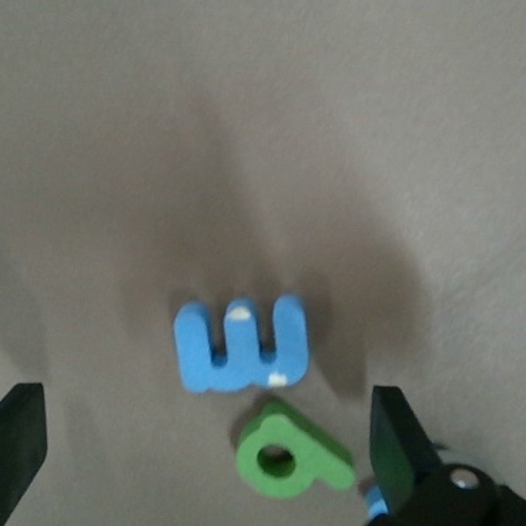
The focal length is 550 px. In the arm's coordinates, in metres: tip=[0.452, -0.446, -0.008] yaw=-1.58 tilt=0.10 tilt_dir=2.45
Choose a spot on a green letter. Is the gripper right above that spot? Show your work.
Green letter: at (292, 449)
Going straight down, the gripper lands at: (208, 416)
Error right in the picture: about 0.025 m
Error up in the picture: about -0.005 m
Picture right, in the arm's axes = (cos(yaw), sin(yaw)) = (cos(-1.58), sin(-1.58)) = (-0.009, -1.000)
Picture up, in the arm's axes = (-sin(yaw), cos(yaw)) = (1.000, -0.009)
Move = error right * picture right + error up * picture up = 0.025 * (-0.009, -1.000) + (-0.005) * (1.000, -0.009) = (-0.005, -0.025) m
Target = tip + move = (0.452, -0.446) + (-0.005, -0.025) = (0.447, -0.471) m
Length of the move = sqrt((-0.005)^2 + (-0.025)^2) = 0.025 m
Lined up (within 0.02 m)? 0.025 >= 0.02, so no
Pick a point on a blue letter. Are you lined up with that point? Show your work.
Blue letter: at (240, 345)
Going straight down, the gripper lands at: (208, 416)
Error right in the picture: about 0.011 m
Error up in the picture: about 0.026 m
Picture right, in the arm's axes = (cos(yaw), sin(yaw)) = (cos(-1.58), sin(-1.58)) = (-0.009, -1.000)
Picture up, in the arm's axes = (-sin(yaw), cos(yaw)) = (1.000, -0.009)
Move = error right * picture right + error up * picture up = 0.011 * (-0.009, -1.000) + 0.026 * (1.000, -0.009) = (0.026, -0.011) m
Target = tip + move = (0.452, -0.446) + (0.026, -0.011) = (0.478, -0.457) m
Length of the move = sqrt(0.026^2 + (-0.011)^2) = 0.028 m
Lined up (within 0.02 m)? 0.028 >= 0.02, so no
